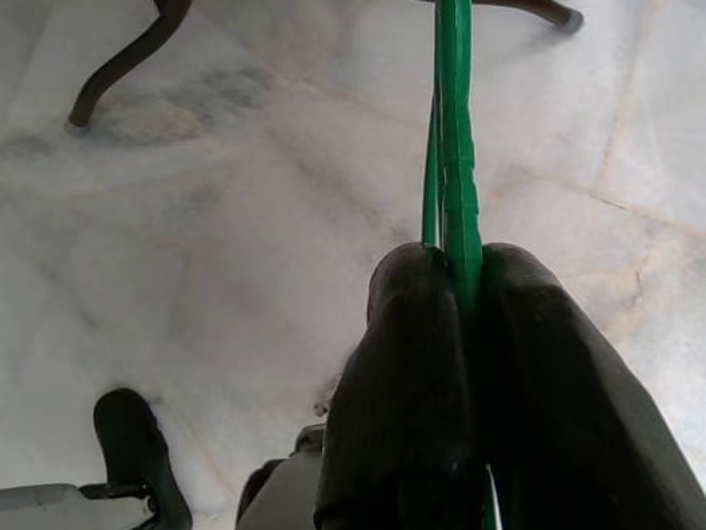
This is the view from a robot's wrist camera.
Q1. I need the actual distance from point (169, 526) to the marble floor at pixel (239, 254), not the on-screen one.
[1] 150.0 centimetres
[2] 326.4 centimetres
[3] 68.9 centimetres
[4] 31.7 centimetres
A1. 4

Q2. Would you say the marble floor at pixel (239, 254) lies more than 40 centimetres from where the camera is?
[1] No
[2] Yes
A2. 2

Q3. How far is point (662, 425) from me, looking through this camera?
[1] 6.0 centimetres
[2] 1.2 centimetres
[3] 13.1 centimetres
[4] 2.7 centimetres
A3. 1

